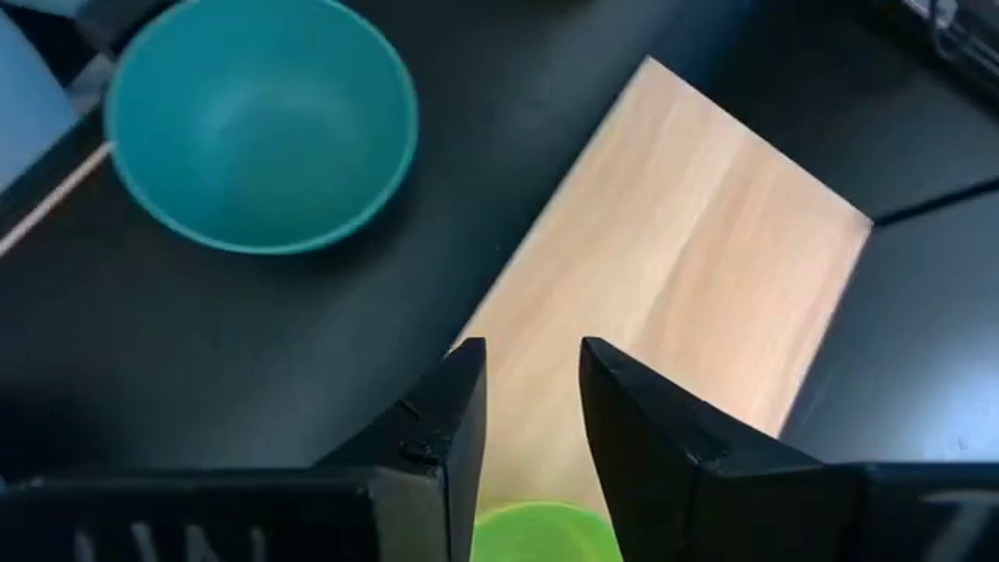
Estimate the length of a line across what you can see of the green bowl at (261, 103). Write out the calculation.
Actual span ≈ 15.1 cm
Opposite edges: (106, 127), (417, 127)
Span in pixels = 417 − 106 = 311 px
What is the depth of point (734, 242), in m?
0.339
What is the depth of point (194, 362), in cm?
29.8
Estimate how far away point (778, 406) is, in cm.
32.0
